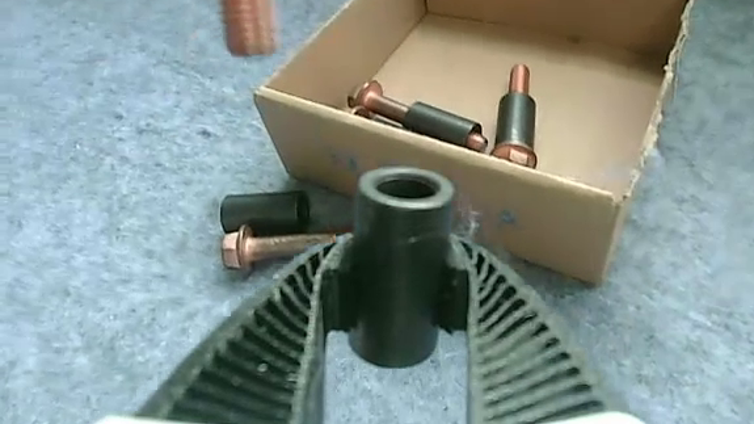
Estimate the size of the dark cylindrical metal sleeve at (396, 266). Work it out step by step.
Actual span: about 3.9 cm
Edge pixels: (386, 365), (408, 168)
Span in pixels = sqrt((408 - 386)^2 + (365 - 168)^2) = 198 px
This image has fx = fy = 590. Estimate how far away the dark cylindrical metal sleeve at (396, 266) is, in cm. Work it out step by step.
Distance = focal length * actual span / span in pixels = 590 * 3.9 / 198 = 11.6 cm
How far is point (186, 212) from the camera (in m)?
0.272
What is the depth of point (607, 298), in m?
0.220
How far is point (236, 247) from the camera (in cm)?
23.6
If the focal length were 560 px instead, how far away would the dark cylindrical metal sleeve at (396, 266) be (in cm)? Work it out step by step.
Distance = focal length * actual span / span in pixels = 560 * 3.9 / 198 = 11.0 cm
